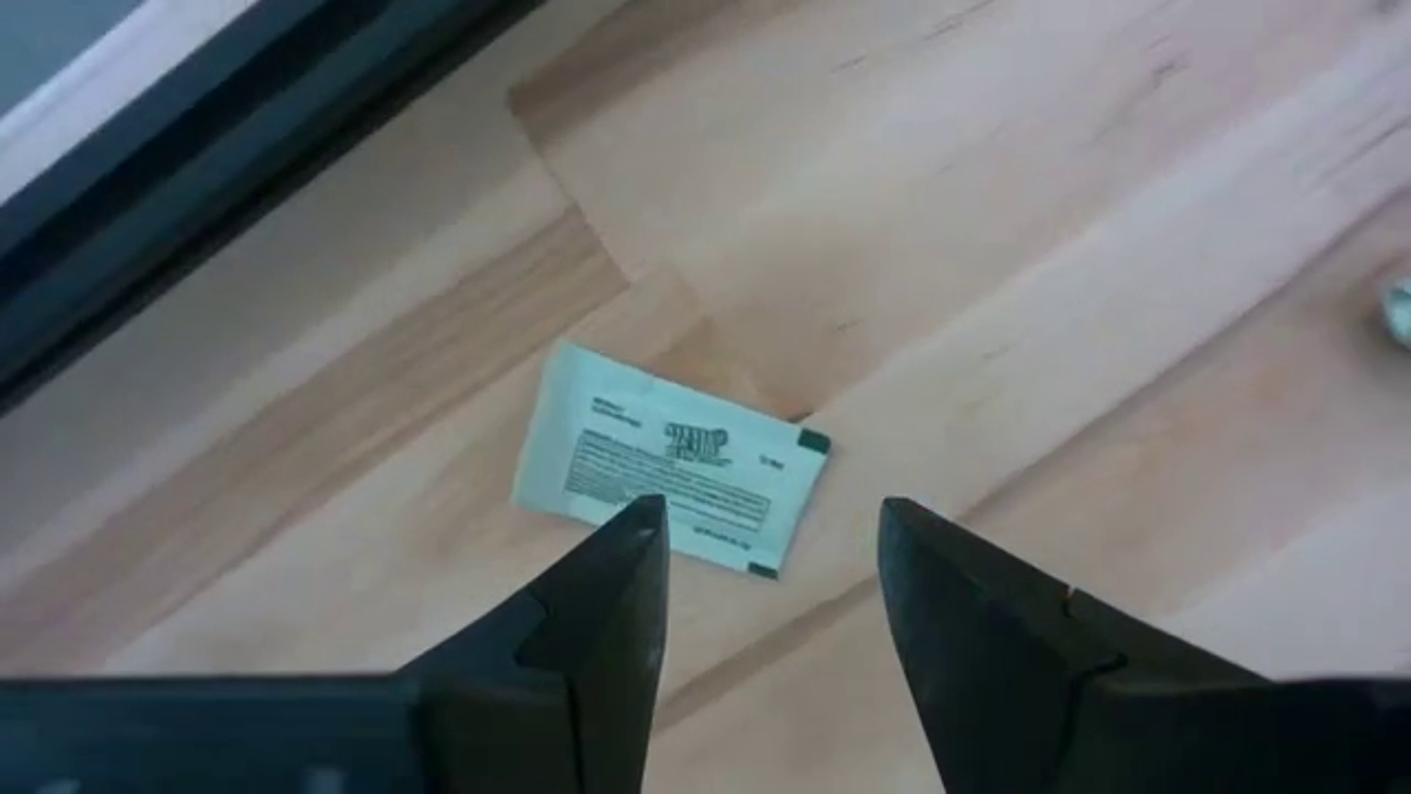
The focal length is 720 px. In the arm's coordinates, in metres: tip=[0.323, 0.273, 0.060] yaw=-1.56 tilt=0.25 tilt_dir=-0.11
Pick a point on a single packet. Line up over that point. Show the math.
Single packet: pixel (671, 464)
Spot straight below the gripper: (754, 473)
Offset right in the picture ≈ -0.018 m
Offset up in the picture ≈ 0.002 m
Picture right, in the arm's axes = (cos(yaw), sin(yaw)) = (cos(-1.56), sin(-1.56)) = (0.011, -1.000)
Picture up, in the arm's axes = (-sin(yaw), cos(yaw)) = (1.000, 0.011)
Move = offset right * picture right + offset up * picture up = -0.018 * (0.011, -1.000) + 0.002 * (1.000, 0.011) = (0.002, 0.018) m
Goal = tip + move = (0.323, 0.273) + (0.002, 0.018) = (0.325, 0.291) m
Distance to move = sqrt(0.002^2 + 0.018^2) = 0.018 m
Already lined up (within 0.02 m)? 0.018 < 0.02, so yes
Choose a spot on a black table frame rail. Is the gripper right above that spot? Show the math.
Black table frame rail: pixel (199, 155)
Spot straight below the gripper: (754, 473)
Offset right in the picture ≈ -0.098 m
Offset up in the picture ≈ 0.061 m
Picture right, in the arm's axes = (cos(yaw), sin(yaw)) = (cos(-1.56), sin(-1.56)) = (0.011, -1.000)
Picture up, in the arm's axes = (-sin(yaw), cos(yaw)) = (1.000, 0.011)
Move = offset right * picture right + offset up * picture up = -0.098 * (0.011, -1.000) + 0.061 * (1.000, 0.011) = (0.060, 0.099) m
Goal = tip + move = (0.323, 0.273) + (0.060, 0.099) = (0.383, 0.372) m
Distance to move = sqrt(0.060^2 + 0.099^2) = 0.116 m
Lined up (within 0.02 m)? 0.116 >= 0.02, so no
